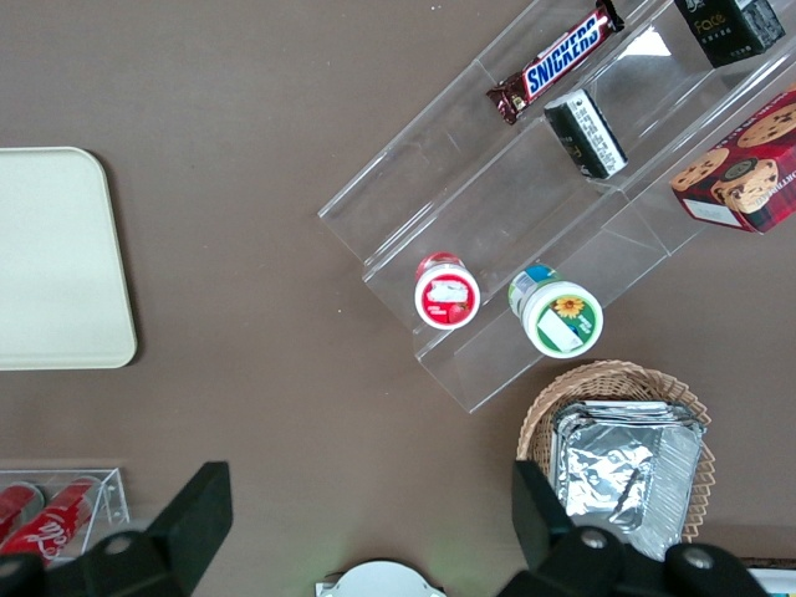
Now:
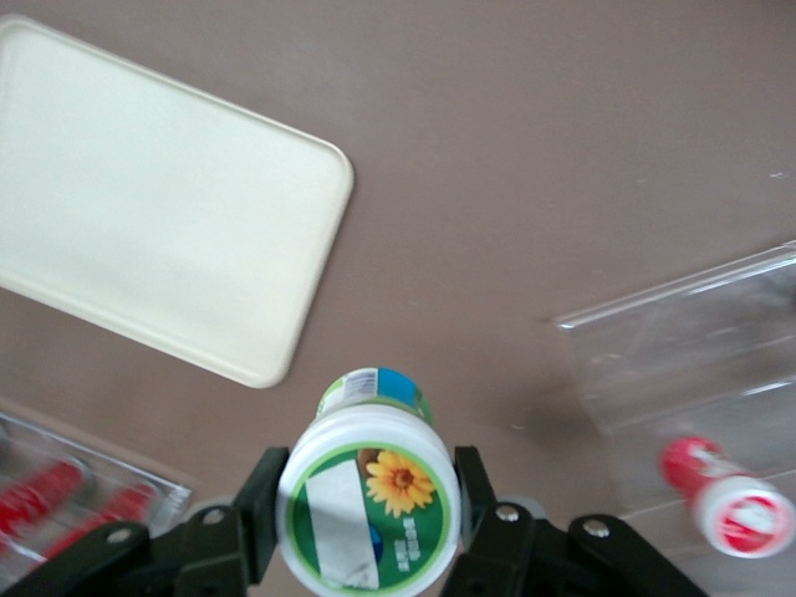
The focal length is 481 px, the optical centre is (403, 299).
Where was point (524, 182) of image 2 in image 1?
[237, 107]
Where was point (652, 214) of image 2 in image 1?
[351, 87]
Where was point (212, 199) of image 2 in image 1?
[8, 232]
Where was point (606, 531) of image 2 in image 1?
on the gripper
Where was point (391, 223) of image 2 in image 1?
[153, 189]
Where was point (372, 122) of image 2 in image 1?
[95, 113]
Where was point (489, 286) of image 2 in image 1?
[255, 206]
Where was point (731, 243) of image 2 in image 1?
[428, 81]
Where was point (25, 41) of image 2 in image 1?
out of view
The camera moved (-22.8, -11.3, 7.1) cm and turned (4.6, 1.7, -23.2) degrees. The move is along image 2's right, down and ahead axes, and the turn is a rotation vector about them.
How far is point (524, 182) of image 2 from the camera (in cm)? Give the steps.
In image 1: (237, 107)
Lens distortion: small
Corrected for the turn = (237, 107) rotated by (-4.6, -1.7, 23.2) degrees = (307, 97)
Disparity in x = 307 - 524 = -217 px
Pixels from centre = 307 - 403 = -96 px
Depth = (focal length · move right - pixels from centre · move ahead) / disparity = (481 · (-22.8) - (-96) · 7.1) / (-217) = (-10966.8 - (-681.6)) / (-217) = -10285.2 / (-217) = 47.4 cm
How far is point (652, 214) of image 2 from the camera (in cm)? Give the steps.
In image 1: (351, 87)
Lens distortion: small
Corrected for the turn = (351, 87) rotated by (-4.6, -1.7, 23.2) degrees = (416, 125)
Disparity in x = 416 - 652 = -236 px
Pixels from centre = 416 - 403 = 13 px
Depth = (focal length · move right - pixels from centre · move ahead) / disparity = (481 · (-22.8) - 13 · 7.1) / (-236) = (-10966.8 - 92.3) / (-236) = -11059.1 / (-236) = 46.9 cm
